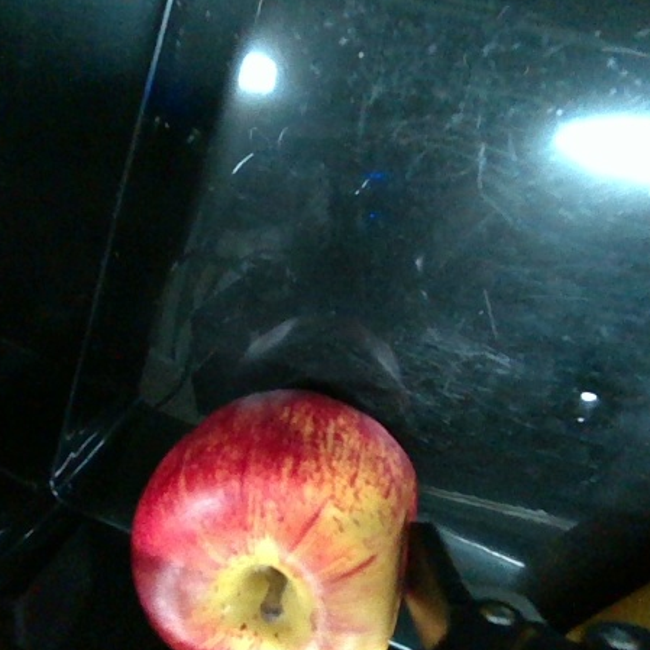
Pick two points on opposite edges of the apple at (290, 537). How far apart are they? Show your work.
Real span ~ 6.4 cm
Edge pixels: (132, 537), (406, 537)
Span in the image = 406 - 132 = 274 px
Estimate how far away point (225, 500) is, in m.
0.120
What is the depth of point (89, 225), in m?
0.157
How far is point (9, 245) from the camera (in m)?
0.127
